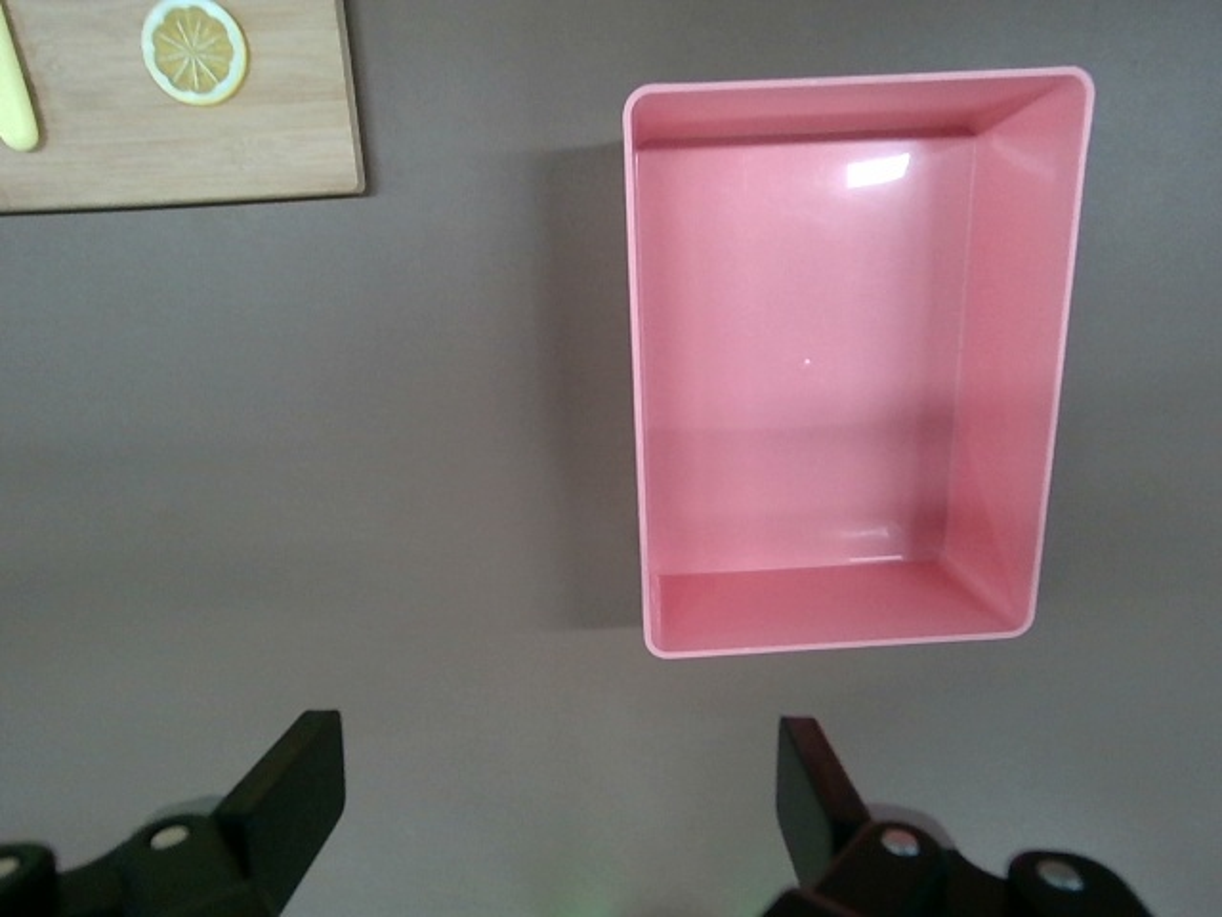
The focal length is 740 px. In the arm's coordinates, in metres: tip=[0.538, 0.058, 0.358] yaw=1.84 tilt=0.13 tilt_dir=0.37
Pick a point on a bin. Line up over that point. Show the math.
Bin: at (860, 86)
Spot straight below the gripper: (587, 425)
Gap right in the image ≈ 0.143 m
Gap up in the image ≈ 0.192 m
Image right, in the arm's axes = (cos(yaw), sin(yaw)) = (cos(1.84), sin(1.84)) = (-0.266, 0.964)
Image up, in the arm's axes = (-sin(yaw), cos(yaw)) = (-0.964, -0.266)
Move = gap right * image right + gap up * image up = 0.143 * (-0.266, 0.964) + 0.192 * (-0.964, -0.266) = (-0.223, 0.087) m
New position = tip + move = (0.538, 0.058) + (-0.223, 0.087) = (0.315, 0.145) m
Distance to move = sqrt((-0.223)^2 + 0.087^2) = 0.239 m
Lined up already (within 0.02 m)? 0.239 >= 0.02, so no
